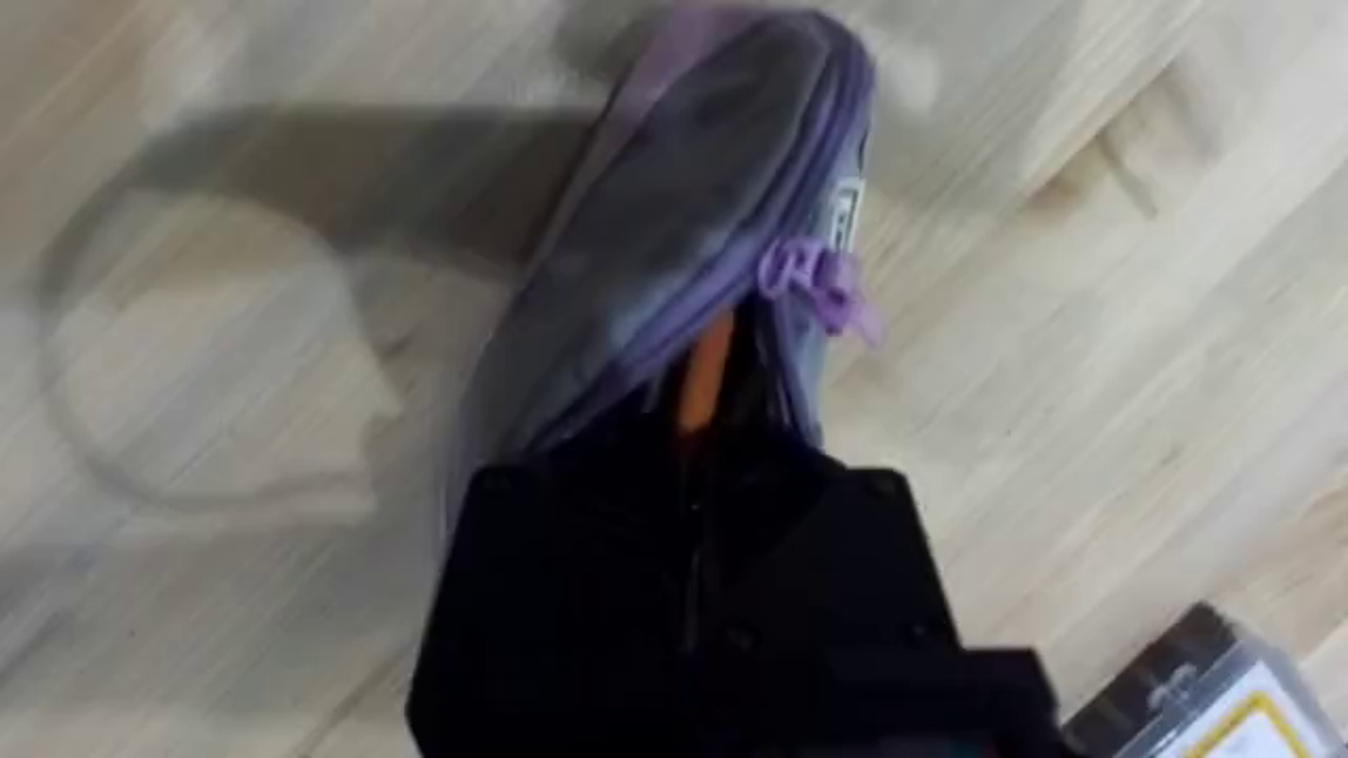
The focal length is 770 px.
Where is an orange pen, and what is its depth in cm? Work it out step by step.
Location: (702, 390)
Opposite edges: (687, 441), (719, 314)
Size in pixels = √((719 − 687)² + (441 − 314)²) = 131 px
Real size ≈ 3.0 cm
Distance from the camera = focal length × real size ÷ size in pixels = 770 × 3.0 ÷ 131 = 17.6 cm
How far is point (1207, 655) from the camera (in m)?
0.355
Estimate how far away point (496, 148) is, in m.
0.239
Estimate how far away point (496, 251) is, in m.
0.248
